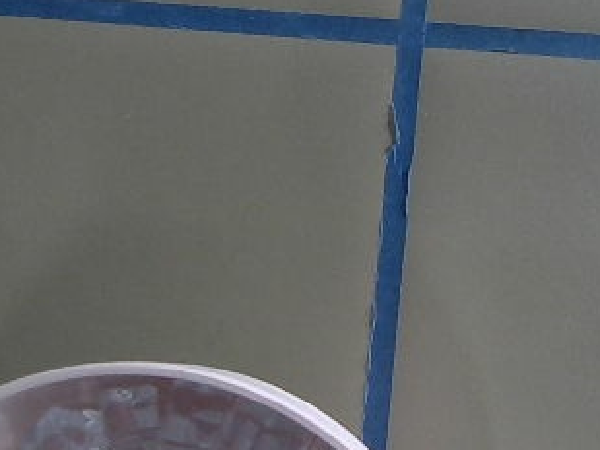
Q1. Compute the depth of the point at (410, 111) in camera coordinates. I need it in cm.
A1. 34.2cm

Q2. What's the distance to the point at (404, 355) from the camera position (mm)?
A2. 346mm

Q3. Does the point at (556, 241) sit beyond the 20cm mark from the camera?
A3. Yes

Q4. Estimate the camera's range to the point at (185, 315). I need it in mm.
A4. 361mm

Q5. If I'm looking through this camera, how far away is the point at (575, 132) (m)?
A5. 0.331m

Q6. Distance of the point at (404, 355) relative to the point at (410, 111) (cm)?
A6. 9.4cm

